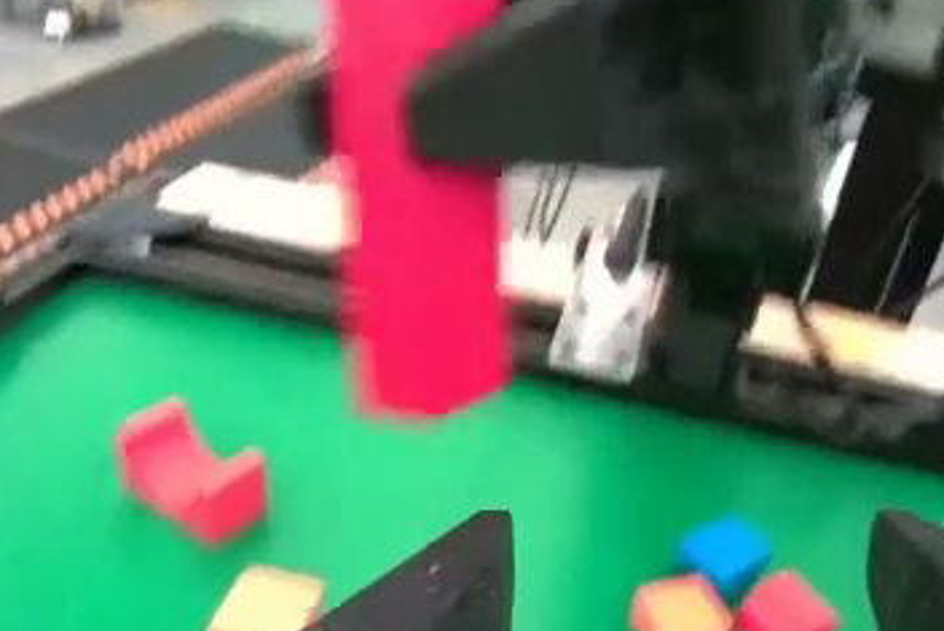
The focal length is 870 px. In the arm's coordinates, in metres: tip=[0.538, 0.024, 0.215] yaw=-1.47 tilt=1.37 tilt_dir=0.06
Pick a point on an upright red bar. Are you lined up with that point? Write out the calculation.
Upright red bar: at (411, 162)
Spot straight below the gripper: below the picture
Error right in the picture ≈ -0.046 m
Error up in the picture ≈ 0.051 m
Picture right, in the arm's axes = (cos(yaw), sin(yaw)) = (cos(-1.47), sin(-1.47)) = (0.101, -0.995)
Picture up, in the arm's axes = (-sin(yaw), cos(yaw)) = (0.995, 0.101)
Move = error right × picture right + error up × picture up = -0.046 × (0.101, -0.995) + 0.051 × (0.995, 0.101) = (0.046, 0.051) m
Target = tip + move = (0.538, 0.024) + (0.046, 0.051) = (0.584, 0.075) m
Length of the move = √(0.046² + 0.051²) = 0.069 m
Lined up (within 0.02 m)? 0.069 ≥ 0.02, so no
